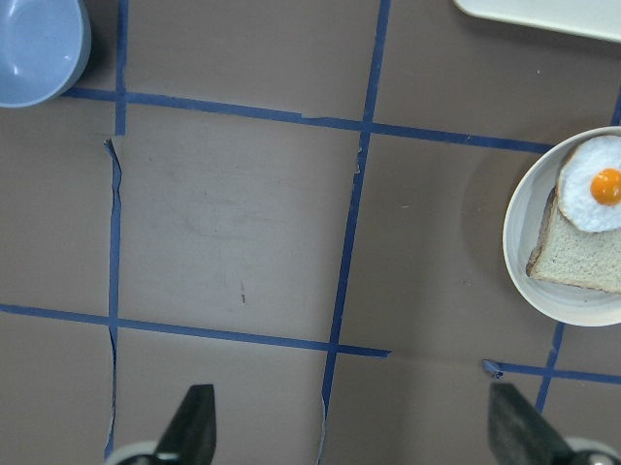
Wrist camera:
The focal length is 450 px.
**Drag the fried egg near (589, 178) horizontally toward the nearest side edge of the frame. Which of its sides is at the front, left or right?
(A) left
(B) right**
B

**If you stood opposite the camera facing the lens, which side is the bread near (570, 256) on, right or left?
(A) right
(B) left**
B

